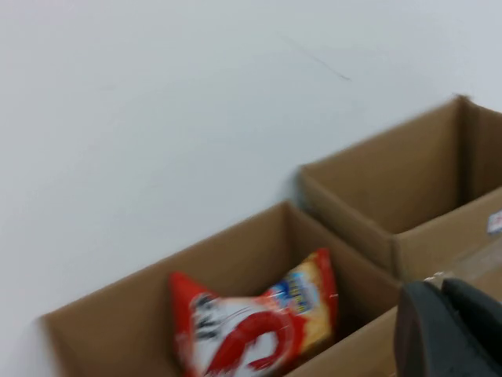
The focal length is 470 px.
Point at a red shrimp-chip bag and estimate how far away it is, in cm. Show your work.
Location: (243, 337)
Edge pixels: (175, 331), (337, 305)
Size in the image = √((337 − 175)² + (331 − 305)²) = 164 px
Physical size ≈ 17.3 cm
Distance from the camera = focal length × physical size ÷ size in the image = 470 × 17.3 ÷ 164 = 49.6 cm
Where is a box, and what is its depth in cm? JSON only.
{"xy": [412, 195], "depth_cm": 68.8}
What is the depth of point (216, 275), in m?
0.554
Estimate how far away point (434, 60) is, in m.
0.640
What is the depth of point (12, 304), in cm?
46.6
